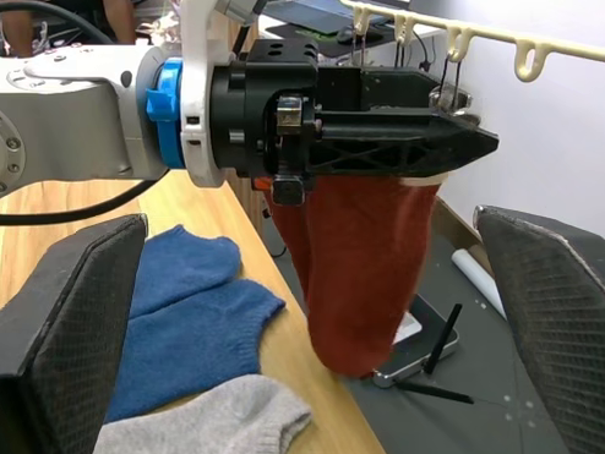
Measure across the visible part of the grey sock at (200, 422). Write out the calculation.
Real span ≈ 12.7 cm
Opposite edges: (118, 422), (309, 422)
Span in the image = 309 - 118 = 191 px
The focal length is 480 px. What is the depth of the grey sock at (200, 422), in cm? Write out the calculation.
Depth = focal length · real span / span in the image = 480 · 12.7 / 191 = 31.9 cm
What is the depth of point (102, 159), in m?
0.212
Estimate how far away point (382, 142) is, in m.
0.192
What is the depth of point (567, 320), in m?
0.074
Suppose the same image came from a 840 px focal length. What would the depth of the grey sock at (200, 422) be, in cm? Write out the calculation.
Depth = focal length · real span / span in the image = 840 · 12.7 / 191 = 55.9 cm
